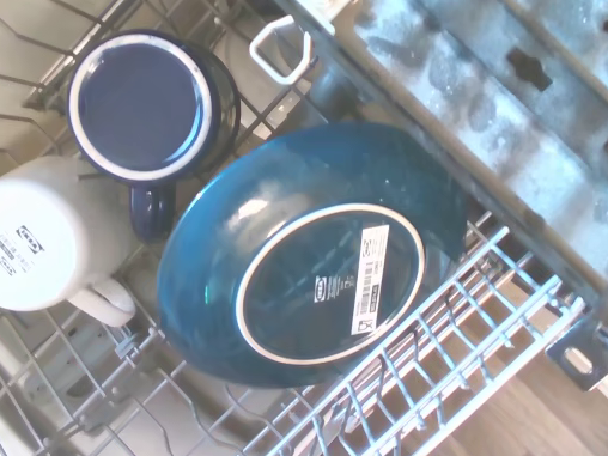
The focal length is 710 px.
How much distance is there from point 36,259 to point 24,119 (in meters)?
0.15

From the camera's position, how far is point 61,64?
22.26 inches

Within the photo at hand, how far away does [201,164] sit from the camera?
1.482 ft

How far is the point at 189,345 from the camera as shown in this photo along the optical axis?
427 mm

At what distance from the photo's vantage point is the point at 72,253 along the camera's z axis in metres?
0.46

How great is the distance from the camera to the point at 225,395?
551 millimetres

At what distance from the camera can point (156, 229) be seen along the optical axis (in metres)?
0.48

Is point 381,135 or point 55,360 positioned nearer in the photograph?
point 381,135

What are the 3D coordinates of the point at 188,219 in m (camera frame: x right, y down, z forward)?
(-0.064, -0.005, 0.398)

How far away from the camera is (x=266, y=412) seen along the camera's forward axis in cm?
54.3

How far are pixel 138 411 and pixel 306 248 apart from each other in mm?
233

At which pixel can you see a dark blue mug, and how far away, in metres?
[147, 107], 0.443 metres

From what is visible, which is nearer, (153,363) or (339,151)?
(339,151)

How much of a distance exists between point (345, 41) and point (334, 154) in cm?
10.9

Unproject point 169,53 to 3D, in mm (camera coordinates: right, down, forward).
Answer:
(-82, -106, 435)

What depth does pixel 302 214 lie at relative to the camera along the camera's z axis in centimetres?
39.3

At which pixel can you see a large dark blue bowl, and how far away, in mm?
(311, 250), 406 mm

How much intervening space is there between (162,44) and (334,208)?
0.491 ft
